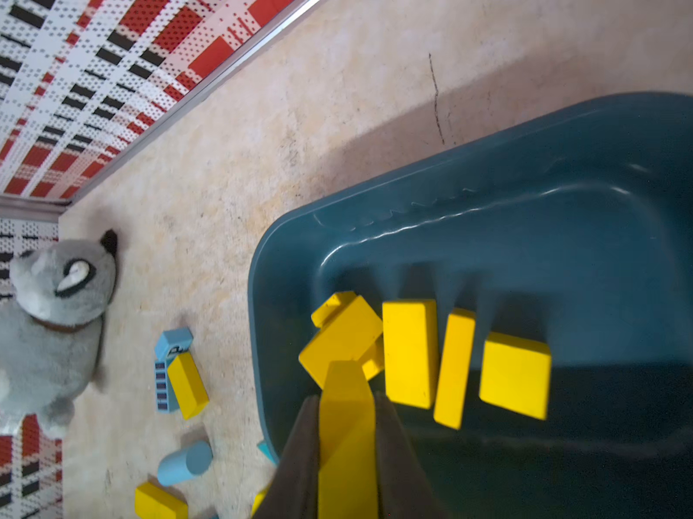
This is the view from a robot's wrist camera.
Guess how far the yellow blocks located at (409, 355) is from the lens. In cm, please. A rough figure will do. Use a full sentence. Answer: The range from the camera to the yellow blocks located at (409, 355) is 18 centimetres.
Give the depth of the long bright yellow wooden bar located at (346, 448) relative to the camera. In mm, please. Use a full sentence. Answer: The long bright yellow wooden bar located at (346, 448) has a depth from the camera of 77 millimetres.
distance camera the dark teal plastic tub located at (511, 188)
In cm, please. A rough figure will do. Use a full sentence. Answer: From the lens, the dark teal plastic tub located at (511, 188) is about 17 centimetres away.
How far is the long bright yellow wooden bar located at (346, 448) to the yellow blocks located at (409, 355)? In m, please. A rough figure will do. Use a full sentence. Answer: A string stretched from the long bright yellow wooden bar located at (346, 448) to the yellow blocks located at (409, 355) would measure 0.11 metres.
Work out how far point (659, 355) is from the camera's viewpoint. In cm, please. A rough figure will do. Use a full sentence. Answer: In this image, the depth of point (659, 355) is roughly 14 centimetres.
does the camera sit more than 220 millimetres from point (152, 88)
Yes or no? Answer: Yes.
